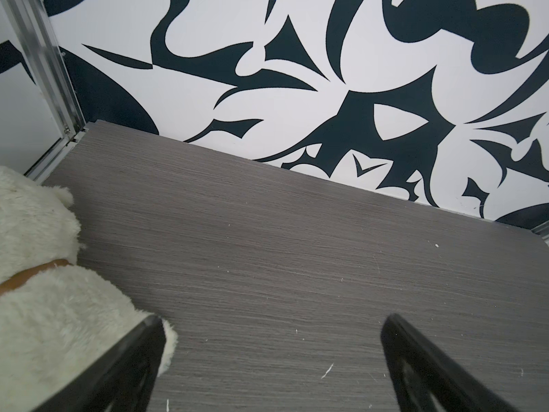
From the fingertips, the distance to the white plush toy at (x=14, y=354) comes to 19cm.
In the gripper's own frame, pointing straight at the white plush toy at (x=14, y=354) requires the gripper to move down.
